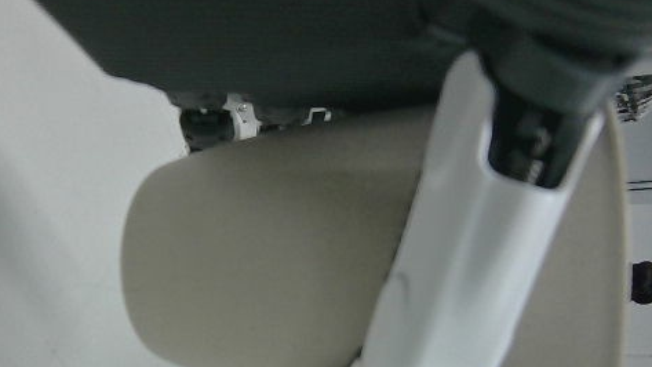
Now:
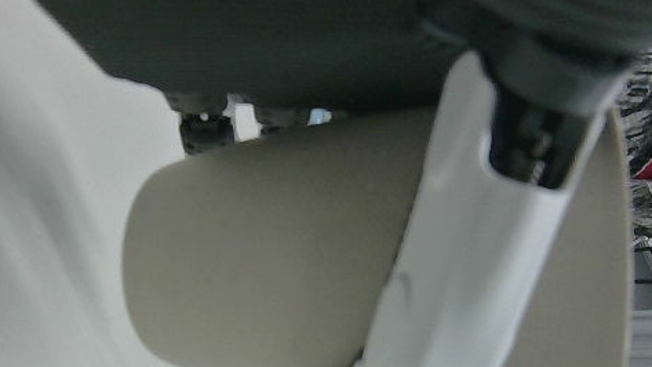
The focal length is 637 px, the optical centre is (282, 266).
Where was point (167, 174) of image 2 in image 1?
moved
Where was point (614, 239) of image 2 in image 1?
moved
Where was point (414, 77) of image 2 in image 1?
on the gripper
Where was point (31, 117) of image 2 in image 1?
out of view
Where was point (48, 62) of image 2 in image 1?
out of view
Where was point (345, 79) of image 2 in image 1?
on the gripper
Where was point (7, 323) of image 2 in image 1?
out of view
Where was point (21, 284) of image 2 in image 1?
out of view
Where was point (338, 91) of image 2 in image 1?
on the gripper
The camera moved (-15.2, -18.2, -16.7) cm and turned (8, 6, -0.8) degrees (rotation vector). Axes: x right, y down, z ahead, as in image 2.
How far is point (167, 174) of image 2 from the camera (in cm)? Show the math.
Same point in image 1: it moved, so can't triangulate
Depth by eye: about 14.1 cm
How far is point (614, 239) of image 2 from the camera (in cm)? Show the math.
Same point in image 1: it moved, so can't triangulate
Depth by eye: about 9.4 cm
